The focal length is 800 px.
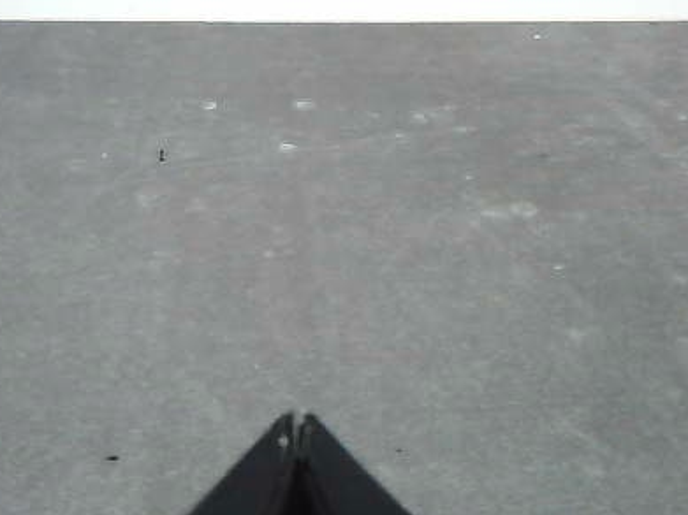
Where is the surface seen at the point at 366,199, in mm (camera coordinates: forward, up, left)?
(432, 31, -12)

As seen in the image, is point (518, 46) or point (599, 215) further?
point (518, 46)

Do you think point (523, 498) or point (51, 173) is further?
point (51, 173)

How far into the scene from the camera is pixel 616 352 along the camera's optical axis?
1.094 feet

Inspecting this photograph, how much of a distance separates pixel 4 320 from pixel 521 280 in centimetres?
22.9

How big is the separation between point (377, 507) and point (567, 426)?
214 mm

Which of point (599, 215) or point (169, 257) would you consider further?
point (599, 215)

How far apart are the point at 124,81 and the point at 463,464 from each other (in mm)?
394

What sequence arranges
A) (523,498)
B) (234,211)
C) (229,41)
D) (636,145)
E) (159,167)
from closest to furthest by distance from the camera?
1. (523,498)
2. (234,211)
3. (159,167)
4. (636,145)
5. (229,41)

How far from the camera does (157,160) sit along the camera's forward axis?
0.456 m

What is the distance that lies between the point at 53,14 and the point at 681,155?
0.491 metres

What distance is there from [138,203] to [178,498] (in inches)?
7.84

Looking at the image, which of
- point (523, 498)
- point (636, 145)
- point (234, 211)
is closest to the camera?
point (523, 498)

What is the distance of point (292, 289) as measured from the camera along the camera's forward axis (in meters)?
0.357

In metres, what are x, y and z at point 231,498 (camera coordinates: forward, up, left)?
(0.099, -0.030, 0.014)

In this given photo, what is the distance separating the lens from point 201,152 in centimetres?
46.8

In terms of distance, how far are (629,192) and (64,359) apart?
1.030 feet

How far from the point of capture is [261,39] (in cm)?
64.6

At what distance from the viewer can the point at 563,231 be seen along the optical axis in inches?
16.37

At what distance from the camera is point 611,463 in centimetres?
28.1

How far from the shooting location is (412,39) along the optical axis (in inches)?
26.10

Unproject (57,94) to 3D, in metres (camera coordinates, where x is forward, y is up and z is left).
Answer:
(0.532, 0.110, 0.193)

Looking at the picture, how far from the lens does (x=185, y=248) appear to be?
1.245 feet
